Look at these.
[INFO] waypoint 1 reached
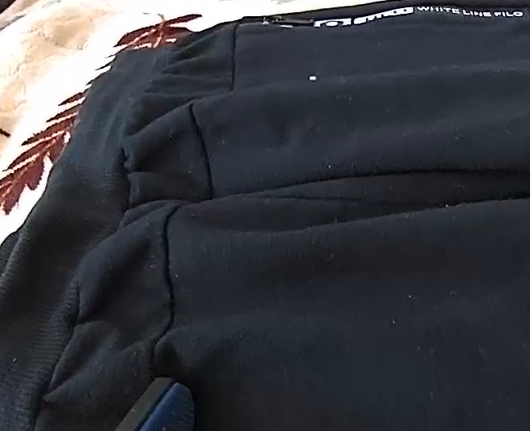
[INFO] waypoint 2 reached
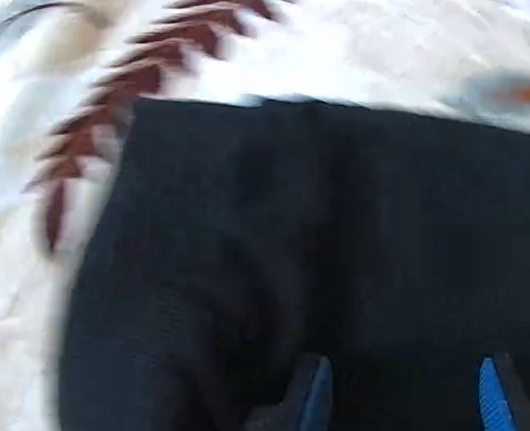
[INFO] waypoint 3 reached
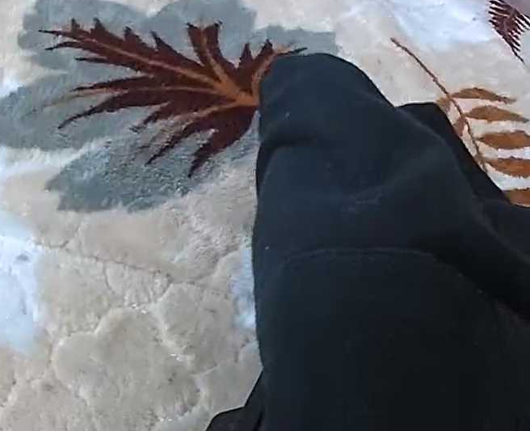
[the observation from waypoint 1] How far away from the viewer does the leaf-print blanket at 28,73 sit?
27.7 cm.
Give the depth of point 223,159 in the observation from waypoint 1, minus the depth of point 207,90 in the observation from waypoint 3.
-3.4 cm.
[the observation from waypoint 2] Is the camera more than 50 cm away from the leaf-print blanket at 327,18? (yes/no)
No.
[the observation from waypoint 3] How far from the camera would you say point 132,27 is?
20.8 cm.
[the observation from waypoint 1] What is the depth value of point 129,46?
28.7 cm.
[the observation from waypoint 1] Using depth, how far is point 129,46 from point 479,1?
20.3 cm.
